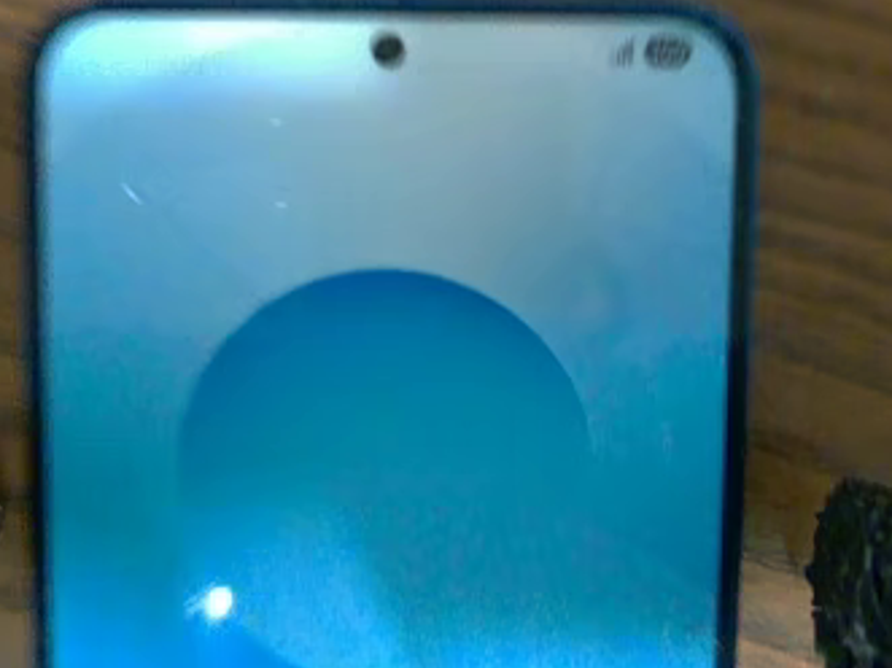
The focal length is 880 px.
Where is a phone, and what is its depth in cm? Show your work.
Position in the image: (394, 197)
Opposite edges: (33, 347), (745, 347)
Apparent size = 745 - 33 = 712 px
Actual size ≈ 7.5 cm
Distance from the camera = focal length · actual size / apparent size = 880 · 7.5 / 712 = 9.3 cm
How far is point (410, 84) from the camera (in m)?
0.089
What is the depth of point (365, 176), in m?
0.090
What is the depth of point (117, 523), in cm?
9.1
